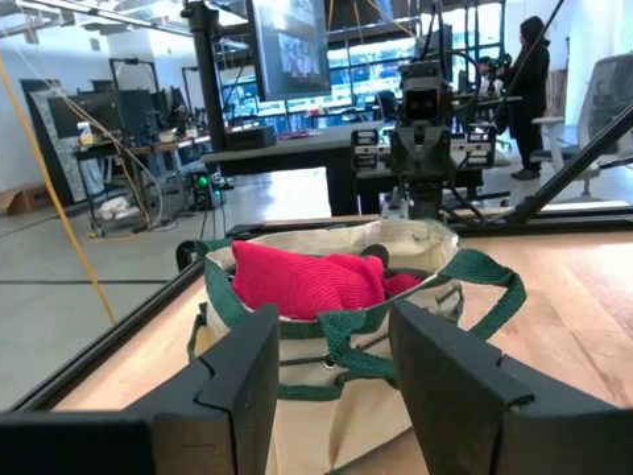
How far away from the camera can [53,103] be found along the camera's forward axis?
4.346 meters

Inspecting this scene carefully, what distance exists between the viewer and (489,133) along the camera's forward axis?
1.822 ft

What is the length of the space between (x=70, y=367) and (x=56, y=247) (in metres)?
4.504

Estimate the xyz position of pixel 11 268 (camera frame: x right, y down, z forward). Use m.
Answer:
(-2.802, 0.285, 3.717)

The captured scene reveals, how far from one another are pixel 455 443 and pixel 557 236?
2.313ft

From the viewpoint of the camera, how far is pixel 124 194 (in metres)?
4.966

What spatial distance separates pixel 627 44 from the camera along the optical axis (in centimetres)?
370.2

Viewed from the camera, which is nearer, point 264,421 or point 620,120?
point 264,421

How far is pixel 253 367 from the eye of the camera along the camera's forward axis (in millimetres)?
71

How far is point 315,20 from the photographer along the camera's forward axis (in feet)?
4.786

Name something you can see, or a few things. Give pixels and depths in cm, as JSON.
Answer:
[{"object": "hanging screen", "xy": [298, 48], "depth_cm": 125.9}]

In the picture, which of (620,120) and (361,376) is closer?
(361,376)

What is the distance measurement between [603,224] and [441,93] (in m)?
0.364

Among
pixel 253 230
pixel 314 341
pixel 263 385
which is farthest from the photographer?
pixel 253 230

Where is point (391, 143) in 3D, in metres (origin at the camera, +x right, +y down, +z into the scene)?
(0.096, -0.123, 0.567)

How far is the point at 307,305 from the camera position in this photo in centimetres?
23.3

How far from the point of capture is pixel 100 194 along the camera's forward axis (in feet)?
16.268

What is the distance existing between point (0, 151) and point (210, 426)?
22.351 feet
